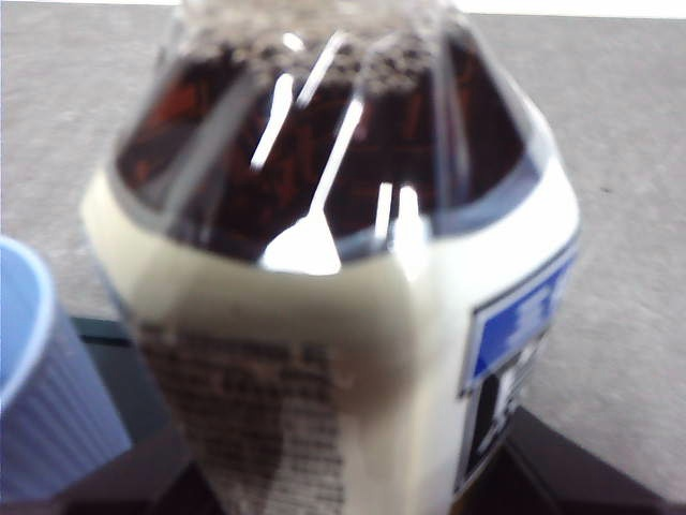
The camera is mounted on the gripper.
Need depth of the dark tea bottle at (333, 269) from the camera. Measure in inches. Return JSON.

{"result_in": 1.9}

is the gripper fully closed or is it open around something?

open around the bottle

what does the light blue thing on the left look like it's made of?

plastic, by the look of it

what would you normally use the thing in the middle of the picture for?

it's used for holding and pouring a liquid.

